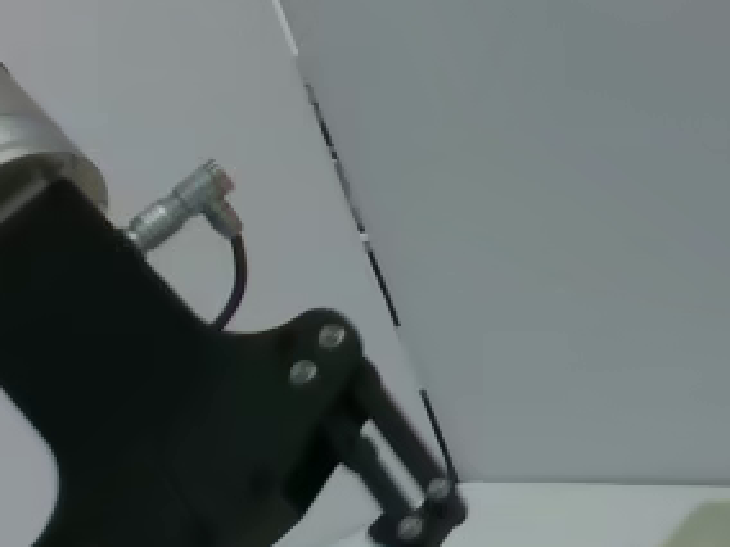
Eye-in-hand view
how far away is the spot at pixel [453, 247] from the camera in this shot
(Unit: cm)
94.2 centimetres

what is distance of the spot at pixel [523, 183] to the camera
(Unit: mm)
864 millimetres

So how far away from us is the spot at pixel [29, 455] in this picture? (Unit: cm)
91.3 centimetres

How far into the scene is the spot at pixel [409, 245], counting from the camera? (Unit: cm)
98.1 centimetres

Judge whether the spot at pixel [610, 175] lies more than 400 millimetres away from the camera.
yes

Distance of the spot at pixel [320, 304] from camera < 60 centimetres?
no

